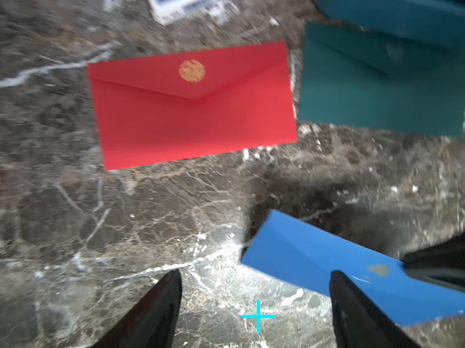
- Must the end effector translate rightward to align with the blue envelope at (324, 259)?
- Yes.
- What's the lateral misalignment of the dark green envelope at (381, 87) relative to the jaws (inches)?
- About 6.4 in to the right, I think.
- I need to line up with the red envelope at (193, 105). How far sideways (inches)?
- Roughly 2.5 in to the left for the red envelope at (193, 105).
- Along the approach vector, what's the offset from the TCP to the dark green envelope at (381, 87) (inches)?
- Estimated 7.7 in.
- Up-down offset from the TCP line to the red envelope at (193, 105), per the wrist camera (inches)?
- Jog 1.9 in up.
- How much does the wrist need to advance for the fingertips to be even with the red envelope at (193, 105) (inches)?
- About 6.6 in.
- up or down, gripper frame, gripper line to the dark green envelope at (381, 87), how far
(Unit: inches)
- Shift 2.5 in up to line up.
